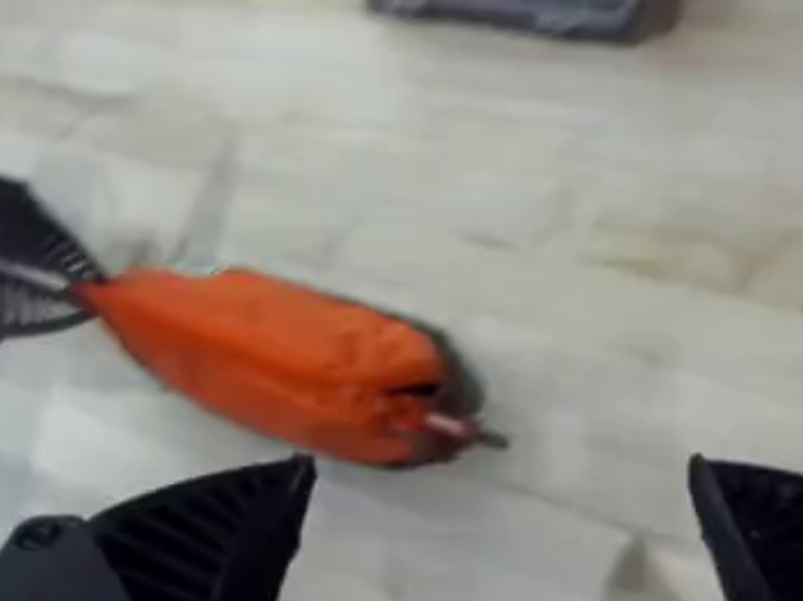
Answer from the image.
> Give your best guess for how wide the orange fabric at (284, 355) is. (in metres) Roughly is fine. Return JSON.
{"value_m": 0.08}
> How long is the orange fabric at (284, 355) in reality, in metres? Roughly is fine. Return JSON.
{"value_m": 0.20}
